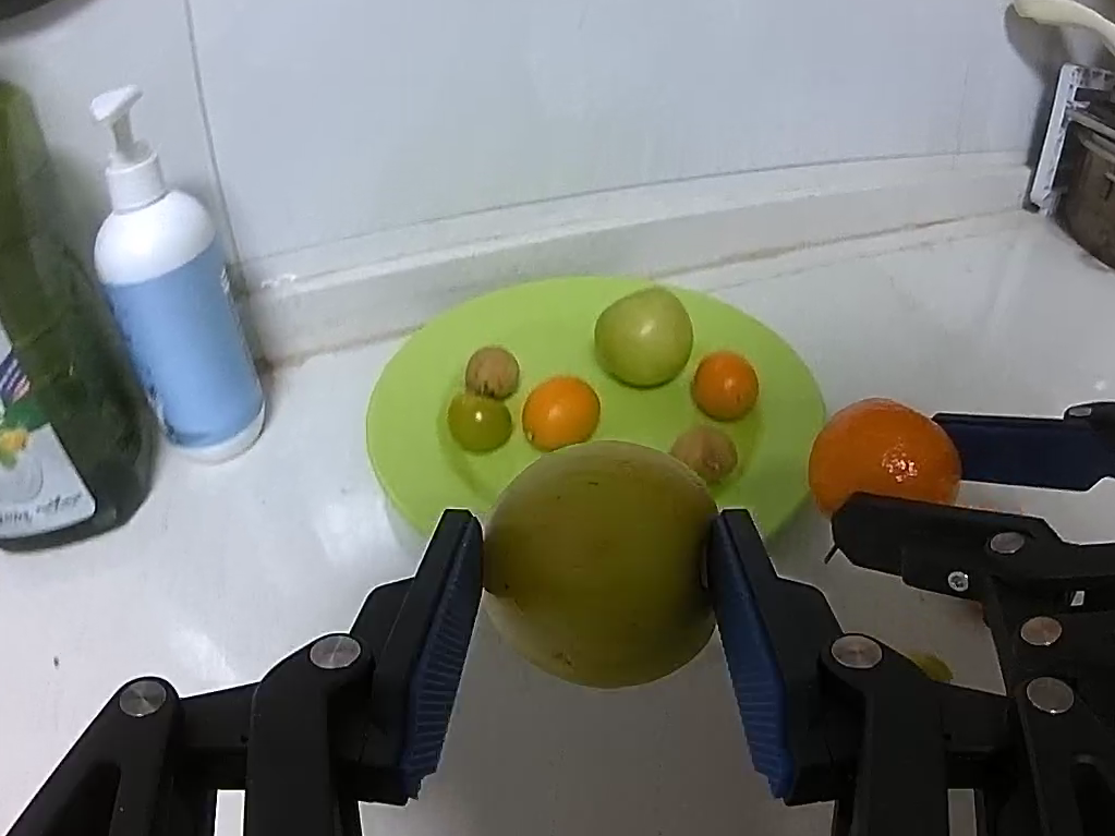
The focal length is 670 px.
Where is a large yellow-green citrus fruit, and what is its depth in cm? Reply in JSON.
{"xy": [603, 567], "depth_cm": 10.2}
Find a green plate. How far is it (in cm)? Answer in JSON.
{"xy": [428, 368], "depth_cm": 33.7}
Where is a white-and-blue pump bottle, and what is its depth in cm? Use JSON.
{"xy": [178, 303], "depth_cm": 24.6}
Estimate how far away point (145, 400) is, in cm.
29.4
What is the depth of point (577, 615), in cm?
10.1
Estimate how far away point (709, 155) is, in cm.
43.0
